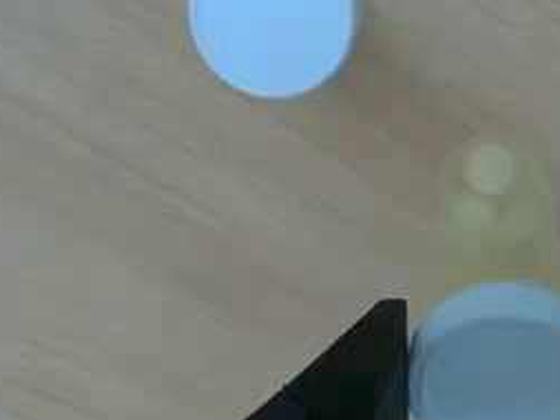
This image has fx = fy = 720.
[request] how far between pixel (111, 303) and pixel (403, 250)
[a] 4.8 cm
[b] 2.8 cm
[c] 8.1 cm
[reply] [c] 8.1 cm
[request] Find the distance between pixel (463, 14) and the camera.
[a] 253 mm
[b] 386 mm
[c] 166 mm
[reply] [c] 166 mm
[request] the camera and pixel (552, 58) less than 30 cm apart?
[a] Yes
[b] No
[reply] [a] Yes
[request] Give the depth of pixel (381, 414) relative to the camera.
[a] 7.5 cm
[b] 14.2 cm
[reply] [a] 7.5 cm
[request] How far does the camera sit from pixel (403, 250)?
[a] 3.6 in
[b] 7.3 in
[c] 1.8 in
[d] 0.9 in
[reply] [b] 7.3 in
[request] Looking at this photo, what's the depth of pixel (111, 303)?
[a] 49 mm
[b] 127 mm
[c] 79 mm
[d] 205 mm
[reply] [d] 205 mm
